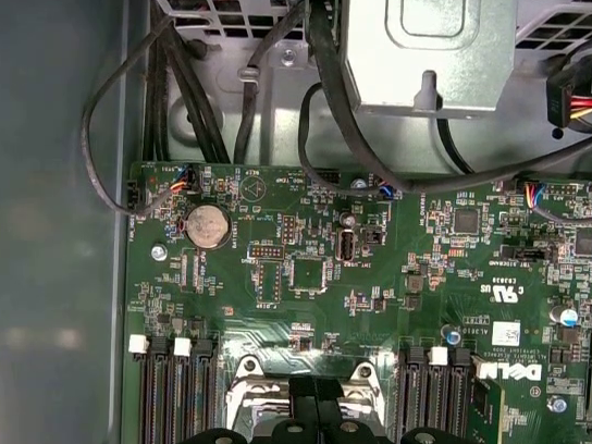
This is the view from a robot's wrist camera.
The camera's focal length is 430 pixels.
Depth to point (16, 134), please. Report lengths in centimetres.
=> 12.8 cm
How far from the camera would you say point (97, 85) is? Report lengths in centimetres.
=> 17.8 cm
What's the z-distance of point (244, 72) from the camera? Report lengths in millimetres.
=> 217 mm
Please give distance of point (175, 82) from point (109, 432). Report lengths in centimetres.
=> 17.6 cm
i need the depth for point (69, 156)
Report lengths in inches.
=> 6.3 in
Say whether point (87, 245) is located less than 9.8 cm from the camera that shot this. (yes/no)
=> no
